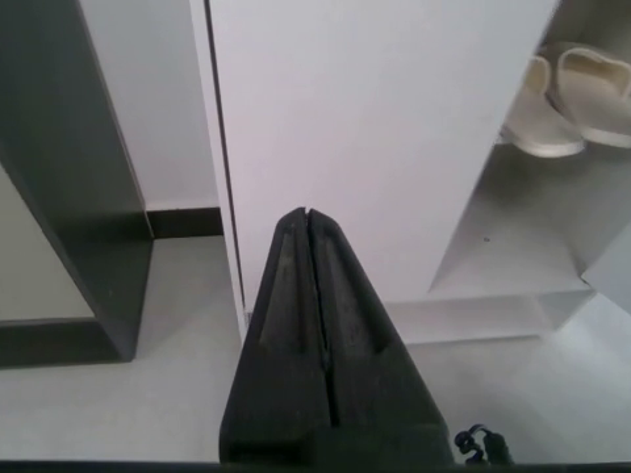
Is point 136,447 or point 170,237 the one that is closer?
point 136,447

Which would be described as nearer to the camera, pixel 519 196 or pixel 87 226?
pixel 87 226

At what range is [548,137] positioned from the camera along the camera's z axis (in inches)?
19.28

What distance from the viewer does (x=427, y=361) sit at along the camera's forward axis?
28.52 inches

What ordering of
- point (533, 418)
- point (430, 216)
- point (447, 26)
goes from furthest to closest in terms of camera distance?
point (533, 418) → point (430, 216) → point (447, 26)

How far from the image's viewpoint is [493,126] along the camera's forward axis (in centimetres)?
41.7

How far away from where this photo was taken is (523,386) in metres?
0.714

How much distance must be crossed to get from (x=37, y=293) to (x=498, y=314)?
0.688m

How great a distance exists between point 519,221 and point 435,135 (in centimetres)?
37.9

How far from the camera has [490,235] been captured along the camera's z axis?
70.0 centimetres

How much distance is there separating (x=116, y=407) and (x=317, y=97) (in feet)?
1.818

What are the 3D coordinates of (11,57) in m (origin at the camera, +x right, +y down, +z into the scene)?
(-0.283, -0.168, 0.374)

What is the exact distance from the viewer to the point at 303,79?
350 mm

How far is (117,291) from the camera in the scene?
624mm

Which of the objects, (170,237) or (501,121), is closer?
(501,121)

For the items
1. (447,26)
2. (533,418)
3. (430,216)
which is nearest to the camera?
(447,26)

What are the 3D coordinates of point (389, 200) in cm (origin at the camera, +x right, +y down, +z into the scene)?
(7.8, -3.8, 47.1)

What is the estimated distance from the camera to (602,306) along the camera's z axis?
81.1 centimetres

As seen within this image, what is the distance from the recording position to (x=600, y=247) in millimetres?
626

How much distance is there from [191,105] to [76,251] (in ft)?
0.953

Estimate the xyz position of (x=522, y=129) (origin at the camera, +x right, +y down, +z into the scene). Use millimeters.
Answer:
(228, -119, 503)

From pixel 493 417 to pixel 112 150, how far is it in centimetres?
71.1

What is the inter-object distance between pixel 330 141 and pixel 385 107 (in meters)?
0.056
